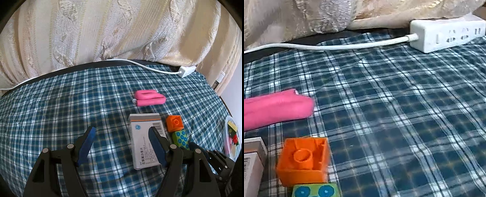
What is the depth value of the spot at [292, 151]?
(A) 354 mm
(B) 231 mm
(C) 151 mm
C
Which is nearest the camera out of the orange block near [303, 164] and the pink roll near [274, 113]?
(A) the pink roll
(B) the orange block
B
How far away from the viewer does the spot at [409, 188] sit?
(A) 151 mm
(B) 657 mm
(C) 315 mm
A
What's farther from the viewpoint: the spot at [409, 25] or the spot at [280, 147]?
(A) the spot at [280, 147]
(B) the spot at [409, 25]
B
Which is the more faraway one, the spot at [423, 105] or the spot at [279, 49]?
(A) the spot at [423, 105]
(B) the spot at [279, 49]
B
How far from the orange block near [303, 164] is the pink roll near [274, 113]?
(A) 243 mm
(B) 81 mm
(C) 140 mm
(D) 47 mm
B
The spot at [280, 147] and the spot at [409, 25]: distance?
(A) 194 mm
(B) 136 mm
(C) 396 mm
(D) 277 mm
D
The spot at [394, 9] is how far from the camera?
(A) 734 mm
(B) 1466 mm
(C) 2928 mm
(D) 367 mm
D
